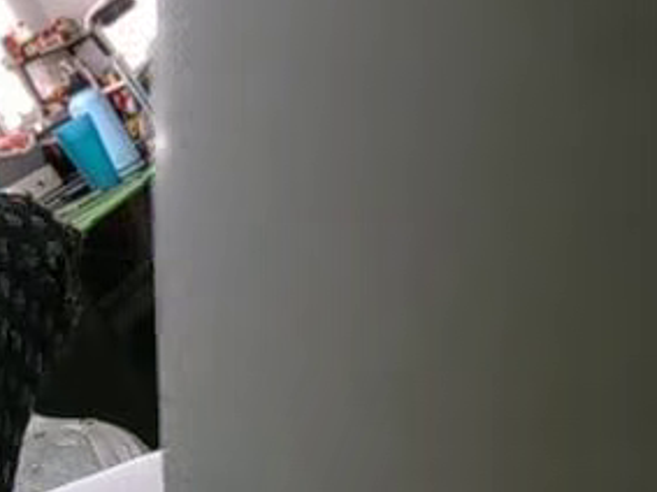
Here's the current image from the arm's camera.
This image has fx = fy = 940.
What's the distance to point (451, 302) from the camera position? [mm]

roughly 41 millimeters

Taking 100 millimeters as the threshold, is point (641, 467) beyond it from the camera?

no

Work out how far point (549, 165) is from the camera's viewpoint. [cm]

roughly 3.7 centimeters

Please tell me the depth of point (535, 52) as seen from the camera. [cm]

roughly 3.5 centimeters

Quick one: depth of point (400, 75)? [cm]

roughly 3.7 centimeters

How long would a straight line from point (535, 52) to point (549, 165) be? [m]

roughly 0.005 meters

